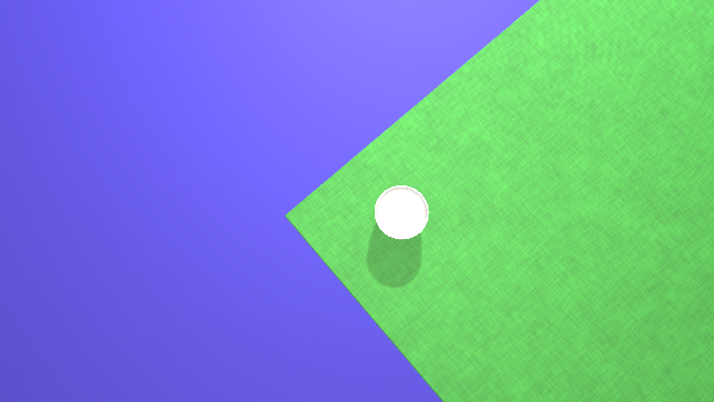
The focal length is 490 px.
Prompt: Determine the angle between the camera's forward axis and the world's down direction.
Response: 9 degrees

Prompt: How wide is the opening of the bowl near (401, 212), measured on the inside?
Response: 4 inches

